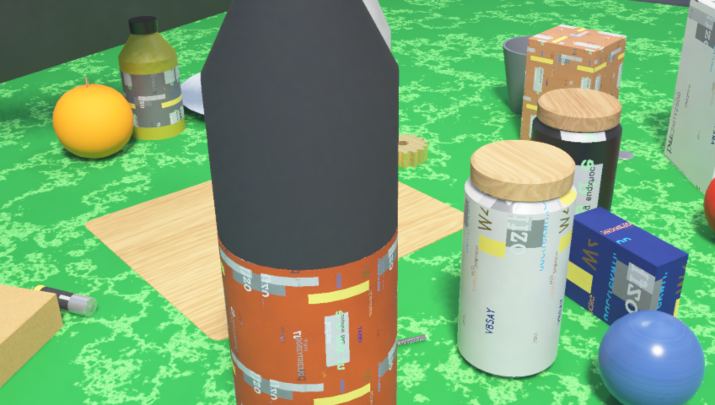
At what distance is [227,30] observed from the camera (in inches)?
13.08

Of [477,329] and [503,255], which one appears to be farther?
[477,329]

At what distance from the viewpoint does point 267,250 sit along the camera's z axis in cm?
35.1

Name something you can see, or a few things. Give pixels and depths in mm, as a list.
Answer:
- ball (651, 359): 458 mm
- battery (72, 301): 587 mm

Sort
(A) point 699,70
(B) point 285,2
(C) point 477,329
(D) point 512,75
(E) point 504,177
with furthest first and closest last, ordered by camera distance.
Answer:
(D) point 512,75, (A) point 699,70, (C) point 477,329, (E) point 504,177, (B) point 285,2

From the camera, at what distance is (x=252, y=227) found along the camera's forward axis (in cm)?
34.9

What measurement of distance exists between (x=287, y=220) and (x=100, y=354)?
0.27 m

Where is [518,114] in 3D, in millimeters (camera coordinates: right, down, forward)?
(189, -104, 943)

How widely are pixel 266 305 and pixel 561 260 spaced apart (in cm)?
20.6

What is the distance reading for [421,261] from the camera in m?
0.65

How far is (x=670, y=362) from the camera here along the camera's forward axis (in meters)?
0.46

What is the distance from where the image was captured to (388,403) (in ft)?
1.37

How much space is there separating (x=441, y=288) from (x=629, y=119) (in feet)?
1.40

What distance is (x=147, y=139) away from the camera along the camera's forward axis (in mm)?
892

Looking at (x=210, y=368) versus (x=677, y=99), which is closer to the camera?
(x=210, y=368)

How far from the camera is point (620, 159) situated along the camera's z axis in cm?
82.3

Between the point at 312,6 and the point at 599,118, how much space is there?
335mm

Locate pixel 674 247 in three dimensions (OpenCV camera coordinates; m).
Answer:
(0.212, 0.030, 0.536)
